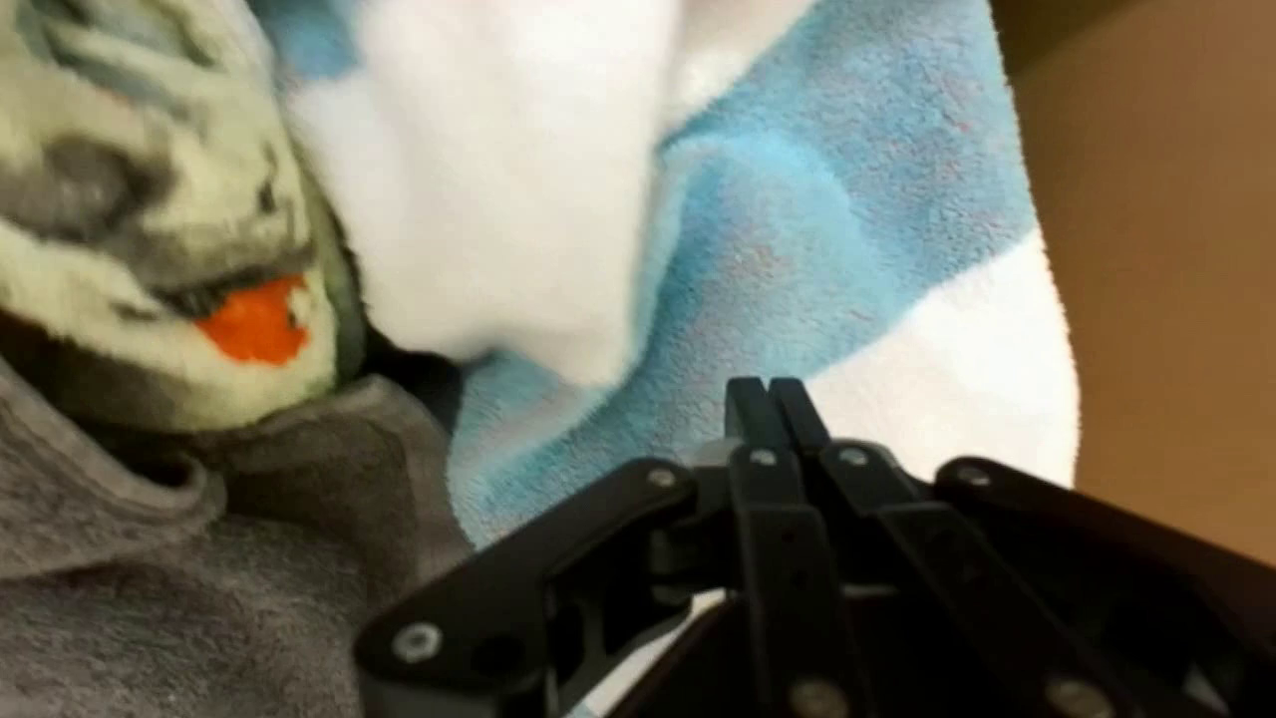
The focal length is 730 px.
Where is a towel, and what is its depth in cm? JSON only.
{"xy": [715, 176], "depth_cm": 20.2}
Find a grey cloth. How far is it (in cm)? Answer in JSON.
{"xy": [201, 566], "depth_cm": 19.2}
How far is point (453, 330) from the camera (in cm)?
19.9
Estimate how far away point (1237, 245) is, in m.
0.229
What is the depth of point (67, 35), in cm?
12.9
